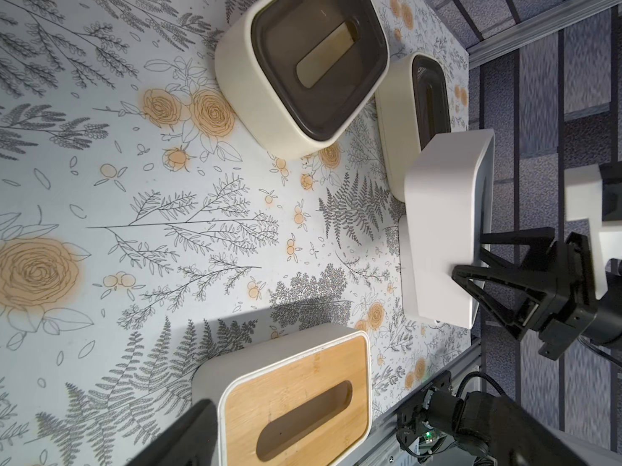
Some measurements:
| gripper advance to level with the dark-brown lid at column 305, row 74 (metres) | 0.239 |
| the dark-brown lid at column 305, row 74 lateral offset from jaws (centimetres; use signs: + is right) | -4.1 |
